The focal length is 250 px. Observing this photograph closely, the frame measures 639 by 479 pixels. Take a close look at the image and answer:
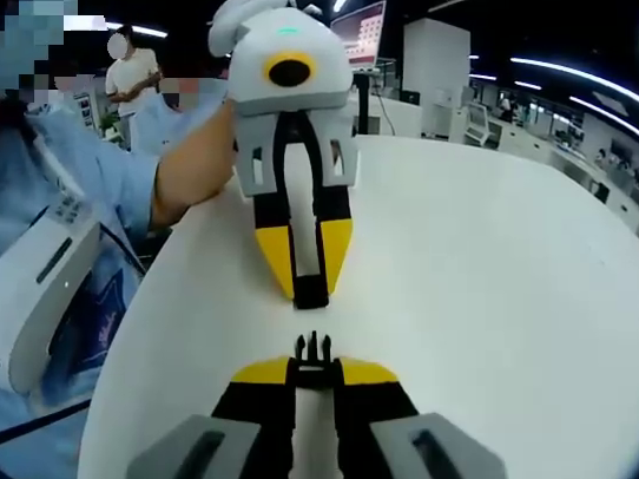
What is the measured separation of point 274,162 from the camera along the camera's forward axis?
161mm

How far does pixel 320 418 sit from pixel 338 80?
0.187m

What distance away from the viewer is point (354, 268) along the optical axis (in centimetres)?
19.2

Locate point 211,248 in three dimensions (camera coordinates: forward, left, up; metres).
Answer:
(0.213, 0.099, -0.007)

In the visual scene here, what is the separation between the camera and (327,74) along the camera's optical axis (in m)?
0.124

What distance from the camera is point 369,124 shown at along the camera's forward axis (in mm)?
1886

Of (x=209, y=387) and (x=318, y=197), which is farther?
(x=318, y=197)

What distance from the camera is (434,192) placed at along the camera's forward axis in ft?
1.026

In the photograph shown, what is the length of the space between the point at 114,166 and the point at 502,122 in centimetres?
380.2

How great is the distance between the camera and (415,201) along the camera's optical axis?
0.944 feet

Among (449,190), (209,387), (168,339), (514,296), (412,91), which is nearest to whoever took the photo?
(209,387)

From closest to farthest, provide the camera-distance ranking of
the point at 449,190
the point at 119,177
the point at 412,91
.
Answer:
the point at 119,177, the point at 449,190, the point at 412,91

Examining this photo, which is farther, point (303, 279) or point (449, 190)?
point (449, 190)

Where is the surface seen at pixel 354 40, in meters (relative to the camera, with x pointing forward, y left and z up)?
(0.601, -0.112, 0.637)

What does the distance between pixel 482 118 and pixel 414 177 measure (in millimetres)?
3328

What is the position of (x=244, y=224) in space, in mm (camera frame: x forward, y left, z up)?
(244, 76, 15)

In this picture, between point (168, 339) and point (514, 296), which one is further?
point (514, 296)

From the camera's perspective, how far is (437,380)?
114 mm

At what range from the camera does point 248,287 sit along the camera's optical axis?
175mm

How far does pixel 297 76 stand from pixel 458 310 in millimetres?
187

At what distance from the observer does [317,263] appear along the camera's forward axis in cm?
19.7

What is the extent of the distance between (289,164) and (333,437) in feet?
1.227

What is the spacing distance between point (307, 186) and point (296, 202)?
0.046m
